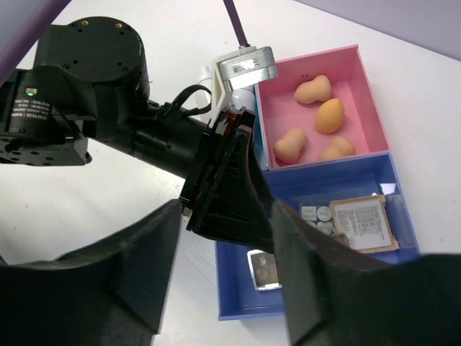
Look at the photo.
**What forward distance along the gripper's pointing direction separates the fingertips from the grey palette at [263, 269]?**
About 6.1 cm.

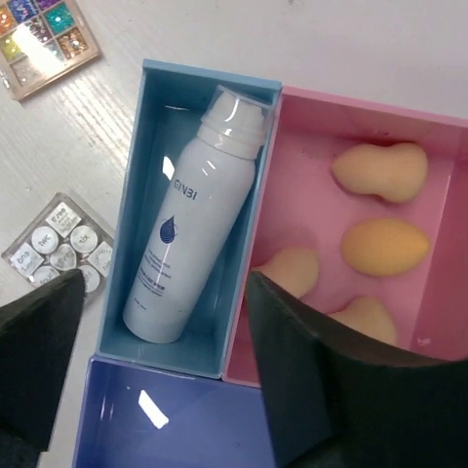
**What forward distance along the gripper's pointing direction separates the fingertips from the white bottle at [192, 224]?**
About 5.8 cm.

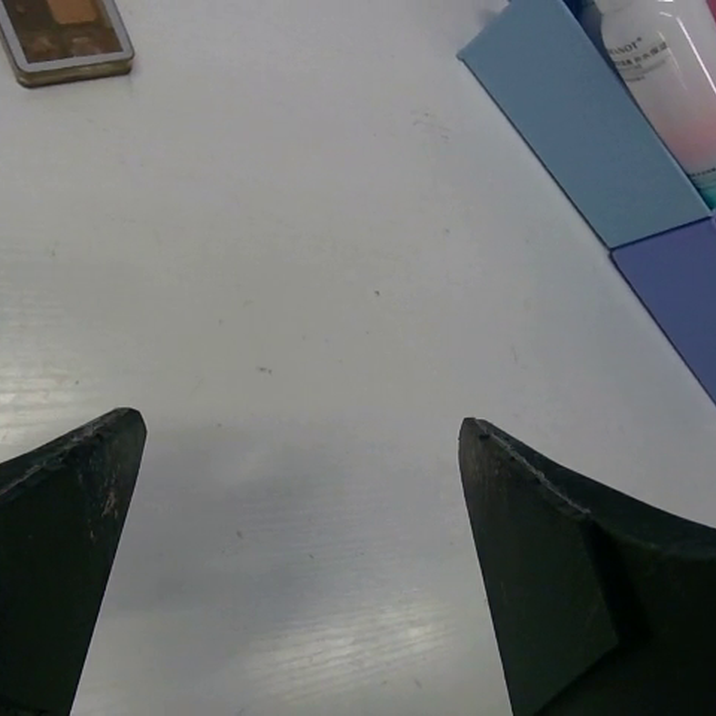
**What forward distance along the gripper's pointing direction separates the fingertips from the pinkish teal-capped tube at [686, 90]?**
About 21.4 cm.

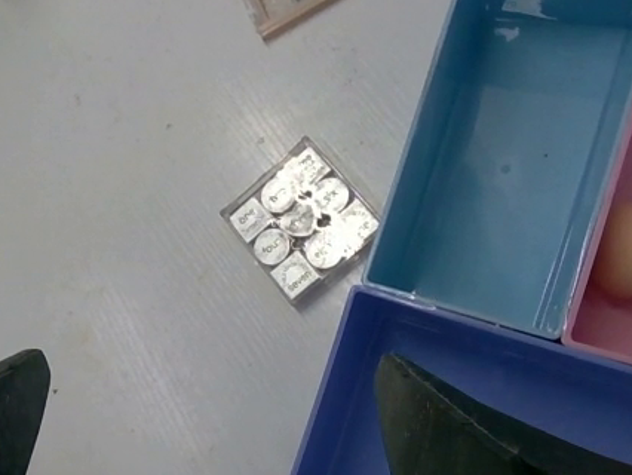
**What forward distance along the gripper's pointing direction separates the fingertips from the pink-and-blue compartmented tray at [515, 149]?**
About 15.5 cm.

